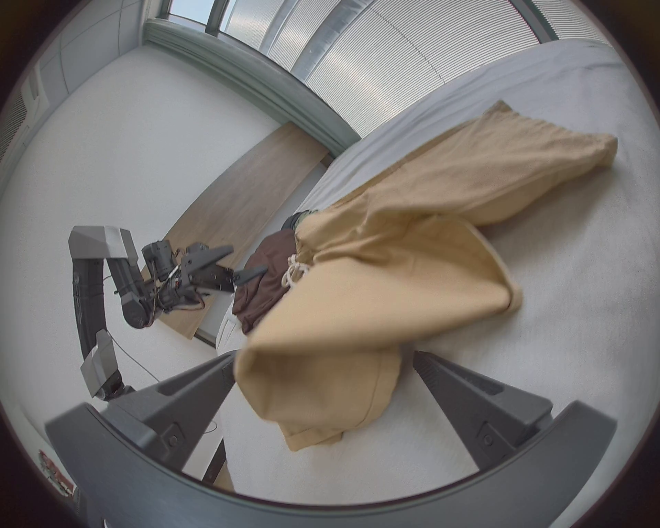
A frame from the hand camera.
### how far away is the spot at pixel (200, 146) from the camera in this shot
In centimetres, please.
81.8

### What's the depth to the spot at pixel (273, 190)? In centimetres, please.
100.3

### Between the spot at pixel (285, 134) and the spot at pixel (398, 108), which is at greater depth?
spot at pixel (285, 134)

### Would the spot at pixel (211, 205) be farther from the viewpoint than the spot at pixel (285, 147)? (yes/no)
no

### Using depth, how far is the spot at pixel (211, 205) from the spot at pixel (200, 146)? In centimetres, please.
43.7

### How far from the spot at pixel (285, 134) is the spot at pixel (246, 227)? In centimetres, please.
75.7

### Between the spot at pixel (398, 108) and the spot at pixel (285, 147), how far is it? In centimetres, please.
78.1

